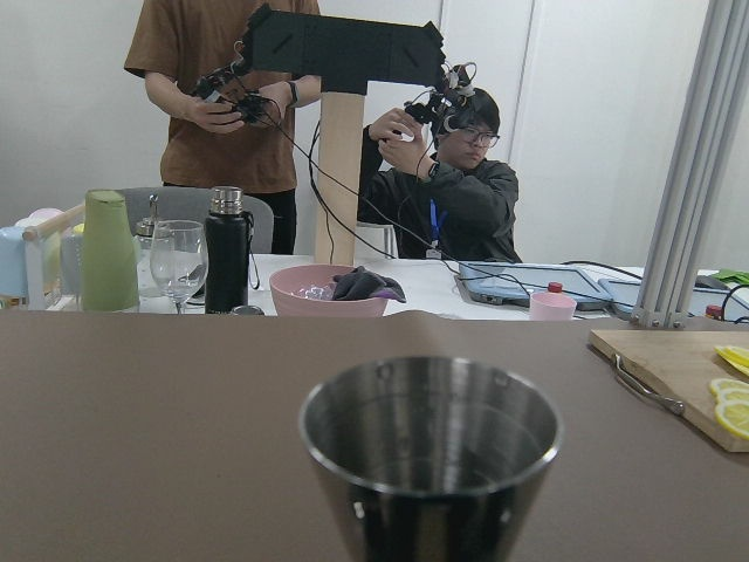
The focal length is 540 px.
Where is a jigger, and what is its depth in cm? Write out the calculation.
Location: (433, 450)
Opposite edges: (314, 459), (552, 459)
Apparent size = 552 - 314 = 238 px
Real size ≈ 7.7 cm
Distance from the camera = focal length · real size / apparent size = 540 · 7.7 / 238 = 17.5 cm
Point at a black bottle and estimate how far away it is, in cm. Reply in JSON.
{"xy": [227, 223], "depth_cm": 86.3}
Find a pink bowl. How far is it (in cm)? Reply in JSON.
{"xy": [289, 280], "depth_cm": 92.2}
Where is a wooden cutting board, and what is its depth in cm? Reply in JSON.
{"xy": [674, 363], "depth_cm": 60.7}
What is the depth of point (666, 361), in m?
0.613
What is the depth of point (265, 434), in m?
0.449
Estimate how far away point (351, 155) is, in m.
1.253
